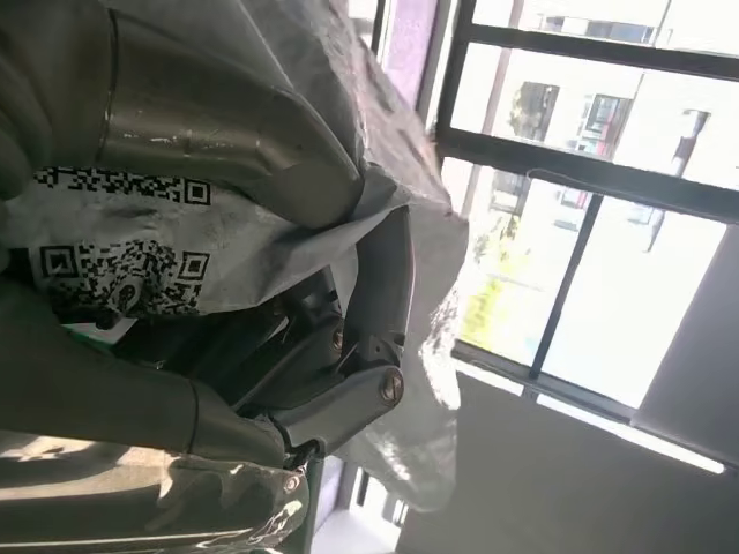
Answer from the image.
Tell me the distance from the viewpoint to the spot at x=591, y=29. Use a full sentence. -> Looking through the camera, the spot at x=591, y=29 is about 2.35 metres away.
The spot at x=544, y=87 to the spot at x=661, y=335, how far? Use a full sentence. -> From the spot at x=544, y=87 to the spot at x=661, y=335 it is 1.33 metres.
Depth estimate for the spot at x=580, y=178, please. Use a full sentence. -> From the viewpoint of this photo, the spot at x=580, y=178 is 2.42 metres away.
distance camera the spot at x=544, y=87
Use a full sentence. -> Relative to the camera, the spot at x=544, y=87 sits at a depth of 2.50 metres.
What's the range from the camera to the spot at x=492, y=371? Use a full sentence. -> The spot at x=492, y=371 has a depth from the camera of 2.70 metres.
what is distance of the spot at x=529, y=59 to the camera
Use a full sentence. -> The spot at x=529, y=59 is at a depth of 2.51 metres.
